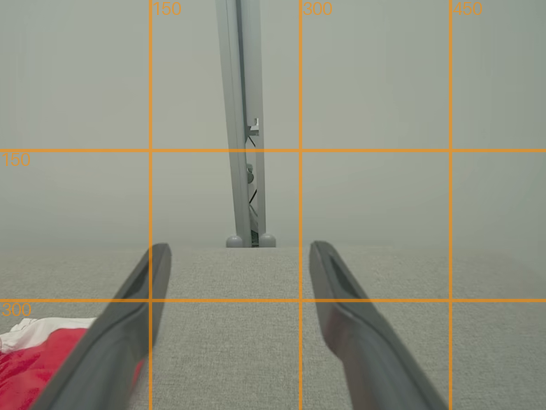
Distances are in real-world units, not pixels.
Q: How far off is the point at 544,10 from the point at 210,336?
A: 75.1cm
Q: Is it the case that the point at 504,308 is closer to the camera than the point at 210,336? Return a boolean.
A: false
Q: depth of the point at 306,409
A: 25.0cm
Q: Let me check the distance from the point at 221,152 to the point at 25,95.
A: 41.3cm
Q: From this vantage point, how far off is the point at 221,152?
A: 71.8cm
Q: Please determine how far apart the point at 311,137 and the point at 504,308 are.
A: 44.7cm
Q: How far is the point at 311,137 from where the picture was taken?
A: 71.2cm
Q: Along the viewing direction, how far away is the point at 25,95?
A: 65.5cm
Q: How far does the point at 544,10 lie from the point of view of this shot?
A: 62.5cm
